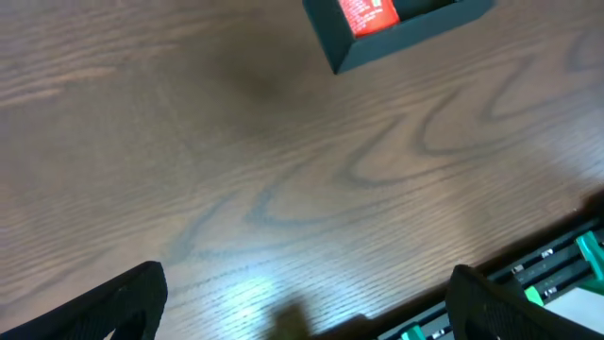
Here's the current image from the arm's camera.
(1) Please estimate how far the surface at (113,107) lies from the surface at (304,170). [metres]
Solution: 0.22 metres
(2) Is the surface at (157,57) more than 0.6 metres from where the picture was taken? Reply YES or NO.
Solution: NO
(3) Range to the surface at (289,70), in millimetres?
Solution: 360 millimetres
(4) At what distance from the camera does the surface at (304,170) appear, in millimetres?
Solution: 353 millimetres
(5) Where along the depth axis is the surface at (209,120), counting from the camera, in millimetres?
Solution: 348 millimetres
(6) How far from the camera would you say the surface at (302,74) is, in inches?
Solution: 14 inches
